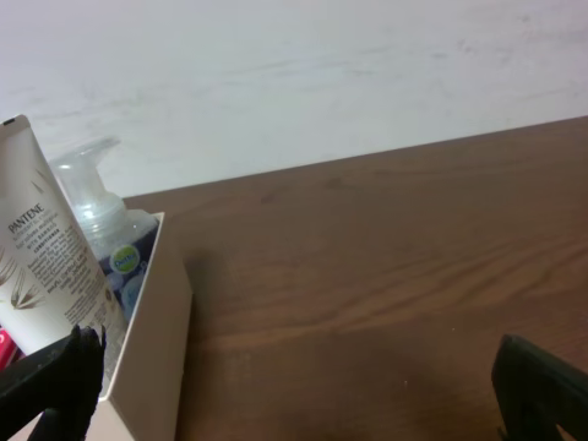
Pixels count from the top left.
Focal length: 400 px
Estimate the camera's range to the white tube. Use centimeters. No need to be exact. Format: JSON

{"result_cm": 19}

Figure out whether the white tube lies left or right of the hand. Format: JSON

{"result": "left"}

